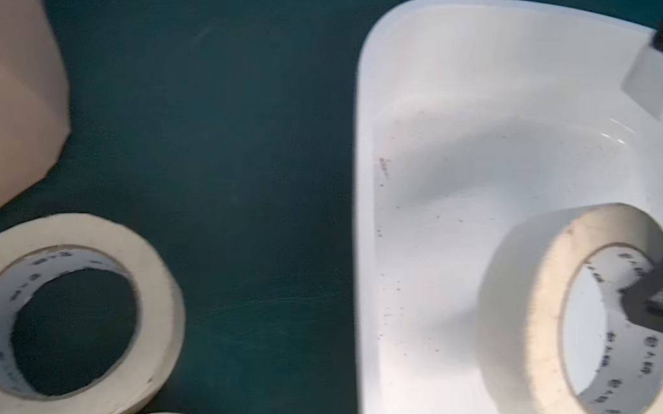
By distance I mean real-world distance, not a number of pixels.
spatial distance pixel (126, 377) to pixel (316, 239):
13.6 cm
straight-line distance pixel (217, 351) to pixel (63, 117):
16.8 cm
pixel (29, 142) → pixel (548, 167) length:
36.4 cm
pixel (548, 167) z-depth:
35.0 cm
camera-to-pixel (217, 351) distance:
27.2 cm
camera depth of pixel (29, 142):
26.3 cm
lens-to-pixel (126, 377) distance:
23.0 cm
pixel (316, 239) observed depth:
30.4 cm
